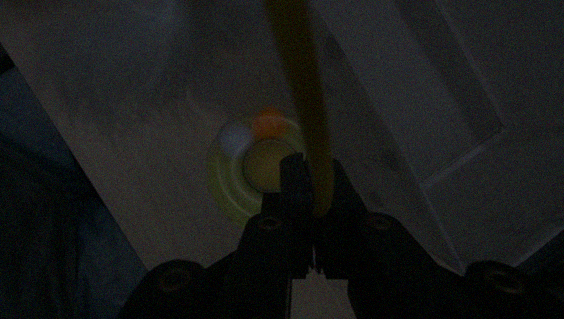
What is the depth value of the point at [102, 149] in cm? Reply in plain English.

37.0 cm, roughly.

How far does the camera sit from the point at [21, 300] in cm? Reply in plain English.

The depth is 33.9 cm.

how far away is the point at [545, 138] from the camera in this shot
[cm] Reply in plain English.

The camera is 35.9 cm from the point at [545, 138].

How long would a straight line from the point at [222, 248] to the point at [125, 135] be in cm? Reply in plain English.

Around 19.6 cm, point to point.

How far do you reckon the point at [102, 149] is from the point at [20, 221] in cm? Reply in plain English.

Somewhere around 11.9 cm.

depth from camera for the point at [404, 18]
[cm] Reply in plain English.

Depth: 41.8 cm.

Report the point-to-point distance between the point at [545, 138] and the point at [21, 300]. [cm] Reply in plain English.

Just about 66.6 cm.

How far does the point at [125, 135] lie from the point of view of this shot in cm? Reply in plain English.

About 37.3 cm.

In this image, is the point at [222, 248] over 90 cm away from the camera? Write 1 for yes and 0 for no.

0

